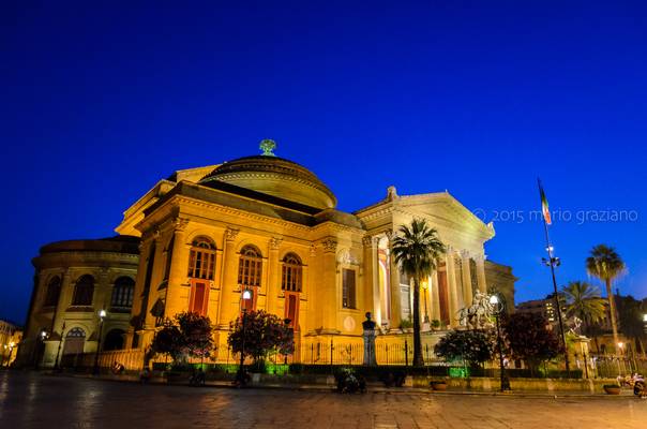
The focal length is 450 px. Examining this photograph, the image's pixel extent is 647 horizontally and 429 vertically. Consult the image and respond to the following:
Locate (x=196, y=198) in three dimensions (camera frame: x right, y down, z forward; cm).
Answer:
(-918, -112, 3228)

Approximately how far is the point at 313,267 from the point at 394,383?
15.6 meters

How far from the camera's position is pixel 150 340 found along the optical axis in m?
29.2

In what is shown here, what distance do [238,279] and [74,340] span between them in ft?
58.8

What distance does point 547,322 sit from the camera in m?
26.3

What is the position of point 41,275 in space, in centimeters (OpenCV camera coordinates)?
(-2661, 570, 4206)

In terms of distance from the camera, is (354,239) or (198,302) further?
(354,239)

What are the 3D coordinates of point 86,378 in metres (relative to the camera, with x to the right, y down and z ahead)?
(-14.61, 10.06, 27.48)

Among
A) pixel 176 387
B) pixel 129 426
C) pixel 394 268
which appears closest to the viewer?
pixel 129 426

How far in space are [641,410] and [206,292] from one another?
25126 millimetres

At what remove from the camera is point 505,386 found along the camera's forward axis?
2078 cm

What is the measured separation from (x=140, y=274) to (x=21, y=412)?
27.6m

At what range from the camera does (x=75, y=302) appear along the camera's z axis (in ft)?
132

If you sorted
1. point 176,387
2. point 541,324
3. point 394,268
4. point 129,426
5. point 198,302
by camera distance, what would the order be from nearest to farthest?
point 129,426
point 176,387
point 541,324
point 198,302
point 394,268

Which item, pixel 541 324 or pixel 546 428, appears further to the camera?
pixel 541 324

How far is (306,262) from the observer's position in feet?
126

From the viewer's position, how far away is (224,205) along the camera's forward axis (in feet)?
111

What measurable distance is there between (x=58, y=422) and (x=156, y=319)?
888 inches

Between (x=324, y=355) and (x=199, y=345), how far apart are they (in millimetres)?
11459

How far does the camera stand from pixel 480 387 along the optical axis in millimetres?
22375

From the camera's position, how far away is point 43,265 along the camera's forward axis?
139 feet

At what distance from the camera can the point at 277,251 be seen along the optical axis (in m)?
36.1

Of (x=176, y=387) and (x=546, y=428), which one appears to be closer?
(x=546, y=428)
